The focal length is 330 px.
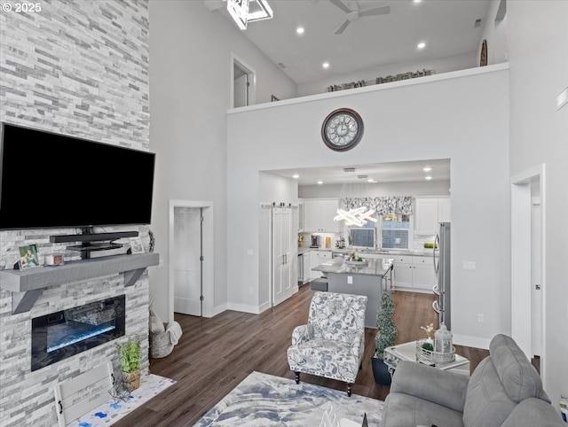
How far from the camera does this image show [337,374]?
10.9ft

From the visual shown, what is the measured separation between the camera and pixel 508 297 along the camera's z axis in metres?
4.37

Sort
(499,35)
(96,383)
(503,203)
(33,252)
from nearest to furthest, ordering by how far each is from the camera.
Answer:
(33,252), (96,383), (503,203), (499,35)

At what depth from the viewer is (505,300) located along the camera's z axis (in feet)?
14.5

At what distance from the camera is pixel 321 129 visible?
18.2 ft

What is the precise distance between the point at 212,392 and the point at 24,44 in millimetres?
3609

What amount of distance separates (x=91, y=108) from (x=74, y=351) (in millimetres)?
2336

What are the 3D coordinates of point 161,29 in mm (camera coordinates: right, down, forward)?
(-1819, -2745, 4910)

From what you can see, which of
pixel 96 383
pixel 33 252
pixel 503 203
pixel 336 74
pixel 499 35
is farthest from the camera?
pixel 336 74

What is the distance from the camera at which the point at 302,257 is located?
29.1 feet

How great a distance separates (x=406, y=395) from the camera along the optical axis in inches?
96.1

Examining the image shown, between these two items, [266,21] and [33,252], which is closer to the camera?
[33,252]

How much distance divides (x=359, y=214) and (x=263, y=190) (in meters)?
1.96

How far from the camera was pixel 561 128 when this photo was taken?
251 centimetres

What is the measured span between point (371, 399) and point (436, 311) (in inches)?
142

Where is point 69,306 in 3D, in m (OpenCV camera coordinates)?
(-1.98, 0.86, 3.04)

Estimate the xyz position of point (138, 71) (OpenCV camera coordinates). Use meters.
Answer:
(-1.66, -1.63, 3.77)

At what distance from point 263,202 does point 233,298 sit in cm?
193

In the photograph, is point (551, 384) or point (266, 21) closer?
point (551, 384)

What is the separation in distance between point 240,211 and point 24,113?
3846mm

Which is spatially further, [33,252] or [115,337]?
[115,337]

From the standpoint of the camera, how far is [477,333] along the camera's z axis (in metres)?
4.58

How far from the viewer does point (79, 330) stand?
315 cm
